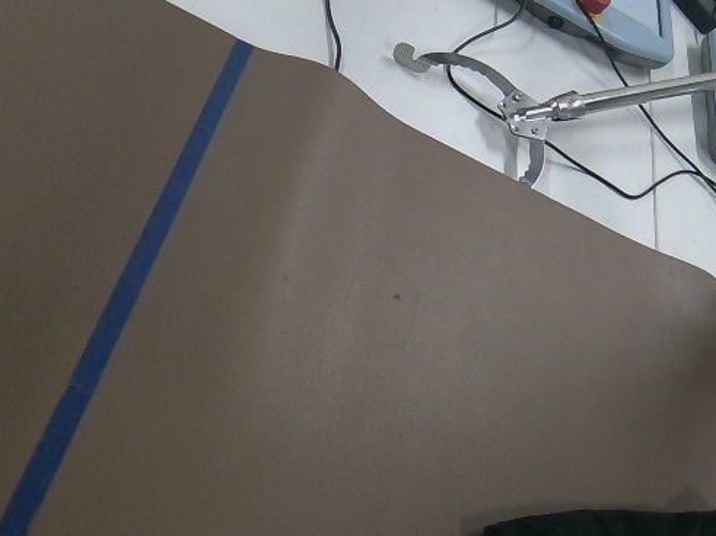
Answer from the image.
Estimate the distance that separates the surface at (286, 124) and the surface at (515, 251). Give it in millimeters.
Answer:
About 151 mm
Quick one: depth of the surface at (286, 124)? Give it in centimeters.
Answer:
About 36.9 cm
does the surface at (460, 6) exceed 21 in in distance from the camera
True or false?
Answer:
True
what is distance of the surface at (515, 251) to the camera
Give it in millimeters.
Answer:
About 399 mm
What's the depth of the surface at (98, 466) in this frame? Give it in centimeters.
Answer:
About 25.9 cm
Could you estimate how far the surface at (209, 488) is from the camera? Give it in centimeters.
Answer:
About 27.1 cm
